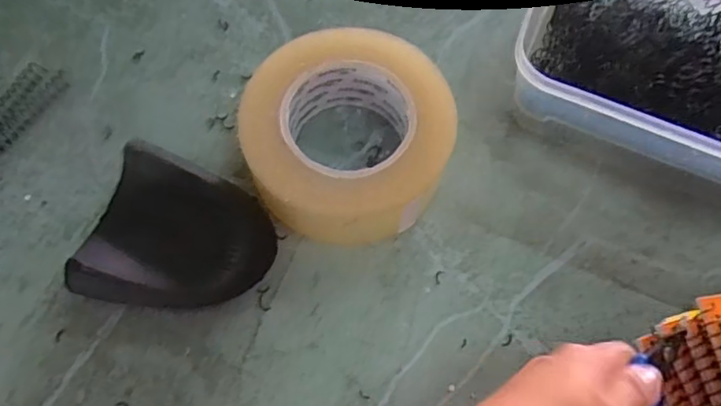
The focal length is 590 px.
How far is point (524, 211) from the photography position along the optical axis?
39.2 centimetres

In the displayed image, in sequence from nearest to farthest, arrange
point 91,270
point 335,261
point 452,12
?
point 91,270 < point 335,261 < point 452,12

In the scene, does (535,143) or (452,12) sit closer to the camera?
(535,143)

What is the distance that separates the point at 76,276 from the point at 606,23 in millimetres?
377

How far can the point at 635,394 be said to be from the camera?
265mm

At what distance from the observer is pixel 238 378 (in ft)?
1.14

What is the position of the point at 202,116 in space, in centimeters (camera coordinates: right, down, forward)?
(-11.1, -6.1, 41.6)

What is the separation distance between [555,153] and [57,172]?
0.34 metres

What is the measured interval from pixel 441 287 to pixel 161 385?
0.18m

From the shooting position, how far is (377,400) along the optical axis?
0.34 meters

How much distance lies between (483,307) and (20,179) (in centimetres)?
31.8

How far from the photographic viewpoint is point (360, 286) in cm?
36.9

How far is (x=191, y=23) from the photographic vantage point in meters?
0.45

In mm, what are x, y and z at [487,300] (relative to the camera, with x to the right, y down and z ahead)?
(79, 61, 367)

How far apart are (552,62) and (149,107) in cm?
28.2

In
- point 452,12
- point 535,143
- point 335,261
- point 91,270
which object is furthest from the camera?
point 452,12

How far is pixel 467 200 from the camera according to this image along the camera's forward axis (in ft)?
1.28

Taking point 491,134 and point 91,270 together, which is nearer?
point 91,270

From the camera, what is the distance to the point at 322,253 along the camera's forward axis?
37.6cm

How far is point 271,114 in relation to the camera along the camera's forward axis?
0.36 m

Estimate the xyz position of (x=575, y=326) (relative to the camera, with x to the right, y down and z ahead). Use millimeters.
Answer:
(132, 76, 362)

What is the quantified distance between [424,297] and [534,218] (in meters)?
0.09

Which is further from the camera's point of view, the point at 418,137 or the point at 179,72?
the point at 179,72
